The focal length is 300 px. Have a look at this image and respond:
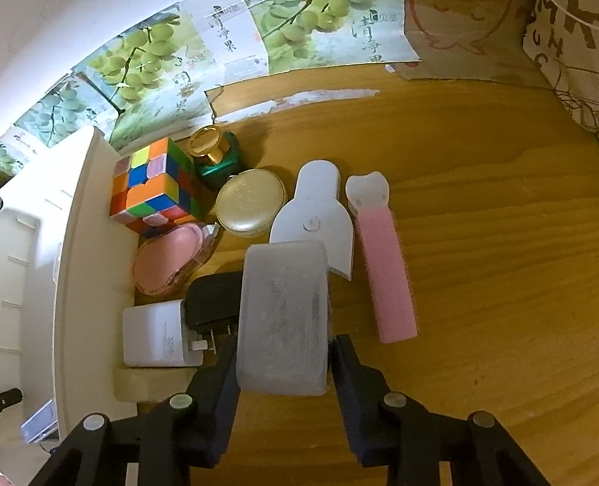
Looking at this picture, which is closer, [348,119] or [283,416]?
[283,416]

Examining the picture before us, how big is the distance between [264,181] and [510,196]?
192 millimetres

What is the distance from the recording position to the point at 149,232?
22.6cm

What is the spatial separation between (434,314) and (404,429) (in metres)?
0.13

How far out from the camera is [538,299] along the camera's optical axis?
164mm

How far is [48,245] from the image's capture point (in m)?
0.28

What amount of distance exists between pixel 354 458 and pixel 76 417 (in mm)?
183

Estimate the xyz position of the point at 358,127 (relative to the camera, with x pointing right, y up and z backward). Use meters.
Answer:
(0.050, 0.098, -0.238)

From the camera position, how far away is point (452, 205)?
0.20m

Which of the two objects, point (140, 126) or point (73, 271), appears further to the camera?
point (140, 126)

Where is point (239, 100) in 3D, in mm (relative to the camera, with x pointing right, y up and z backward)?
(-60, 147, -280)

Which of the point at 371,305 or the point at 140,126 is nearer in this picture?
the point at 371,305

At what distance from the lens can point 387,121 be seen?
0.23 meters

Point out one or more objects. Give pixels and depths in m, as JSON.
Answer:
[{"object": "pink case", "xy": [169, 258], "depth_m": 0.215}, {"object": "round compact", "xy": [250, 202], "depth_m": 0.215}, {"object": "green bottle", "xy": [218, 156], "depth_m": 0.217}, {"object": "bin", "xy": [40, 263], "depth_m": 0.274}, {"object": "pink tooth-topped stick", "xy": [381, 258], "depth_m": 0.176}, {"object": "frosted translucent box", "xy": [284, 316], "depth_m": 0.101}]

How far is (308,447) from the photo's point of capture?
16.5 cm

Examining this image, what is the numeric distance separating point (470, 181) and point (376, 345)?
14.2 cm

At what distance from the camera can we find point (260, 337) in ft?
0.33

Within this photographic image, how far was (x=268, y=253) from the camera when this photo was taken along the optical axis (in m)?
0.11
